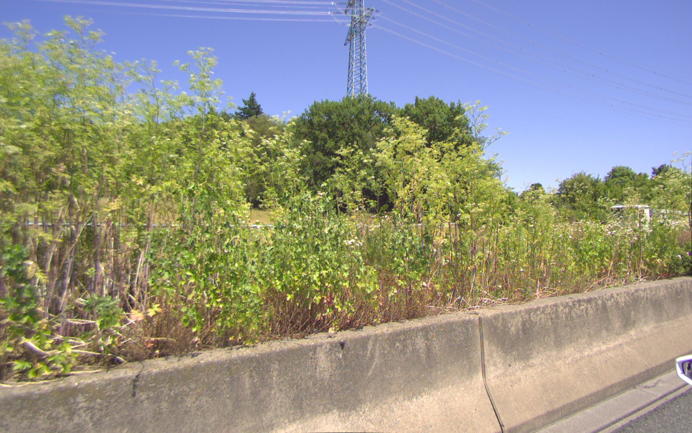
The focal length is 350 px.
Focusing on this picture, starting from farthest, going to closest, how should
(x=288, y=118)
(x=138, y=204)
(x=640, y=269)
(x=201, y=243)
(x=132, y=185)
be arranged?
1. (x=640, y=269)
2. (x=288, y=118)
3. (x=132, y=185)
4. (x=138, y=204)
5. (x=201, y=243)

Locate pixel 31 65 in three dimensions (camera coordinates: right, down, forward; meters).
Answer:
(-1.79, -0.83, 2.00)

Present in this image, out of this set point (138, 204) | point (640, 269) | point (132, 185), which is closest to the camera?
point (138, 204)

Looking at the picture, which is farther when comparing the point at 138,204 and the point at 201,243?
the point at 138,204

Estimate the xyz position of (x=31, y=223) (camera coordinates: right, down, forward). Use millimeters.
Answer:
(-1679, 20, 1877)

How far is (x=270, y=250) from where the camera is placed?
7.47 ft

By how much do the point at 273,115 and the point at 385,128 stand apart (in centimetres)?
95

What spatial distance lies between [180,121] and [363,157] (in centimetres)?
145

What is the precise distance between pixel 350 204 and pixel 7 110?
2591mm

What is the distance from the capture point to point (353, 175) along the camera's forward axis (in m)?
3.50

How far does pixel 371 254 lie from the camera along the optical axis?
10.4 feet

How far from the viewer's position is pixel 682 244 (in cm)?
516

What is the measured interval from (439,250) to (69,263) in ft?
10.3

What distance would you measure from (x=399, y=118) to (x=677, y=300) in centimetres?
444

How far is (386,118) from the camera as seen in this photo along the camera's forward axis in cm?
276

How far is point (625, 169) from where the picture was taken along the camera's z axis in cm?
6727

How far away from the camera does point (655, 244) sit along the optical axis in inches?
182

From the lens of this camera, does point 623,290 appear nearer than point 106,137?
No

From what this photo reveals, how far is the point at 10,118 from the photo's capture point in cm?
201

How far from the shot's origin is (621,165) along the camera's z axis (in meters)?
68.7

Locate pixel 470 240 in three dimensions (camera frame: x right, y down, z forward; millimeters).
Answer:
(1027, 174, 3000)

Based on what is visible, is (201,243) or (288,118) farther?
(288,118)

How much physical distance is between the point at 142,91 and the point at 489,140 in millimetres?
2878
